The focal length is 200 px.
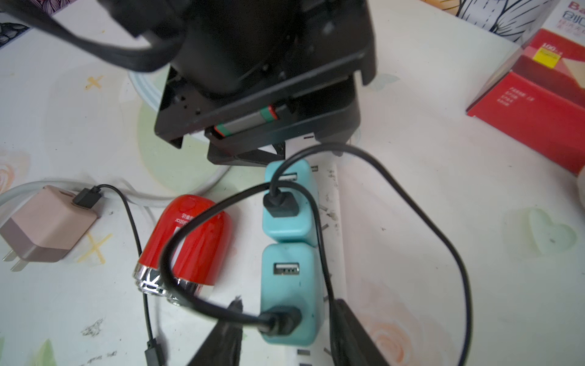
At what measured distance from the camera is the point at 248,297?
0.522 ft

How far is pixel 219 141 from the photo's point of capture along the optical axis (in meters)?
0.10

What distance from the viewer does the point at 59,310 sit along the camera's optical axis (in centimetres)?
16.5

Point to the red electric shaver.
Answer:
[190,240]

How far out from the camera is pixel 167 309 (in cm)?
16.0

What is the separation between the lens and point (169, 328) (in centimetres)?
15.6

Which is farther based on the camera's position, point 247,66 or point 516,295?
point 516,295

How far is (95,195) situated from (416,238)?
28.0cm

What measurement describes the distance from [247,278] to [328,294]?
6.7 centimetres

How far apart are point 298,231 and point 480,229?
163 mm

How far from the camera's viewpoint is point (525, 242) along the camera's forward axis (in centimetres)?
16.0

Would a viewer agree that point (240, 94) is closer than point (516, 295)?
Yes

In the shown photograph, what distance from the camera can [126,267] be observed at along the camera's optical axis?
17.2cm

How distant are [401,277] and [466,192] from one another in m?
0.09

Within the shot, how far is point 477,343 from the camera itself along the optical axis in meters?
0.14

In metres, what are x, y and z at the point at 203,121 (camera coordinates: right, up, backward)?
(-0.038, 0.029, -0.092)

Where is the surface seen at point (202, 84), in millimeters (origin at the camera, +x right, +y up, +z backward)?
(-33, 39, -81)

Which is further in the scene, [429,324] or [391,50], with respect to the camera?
[391,50]
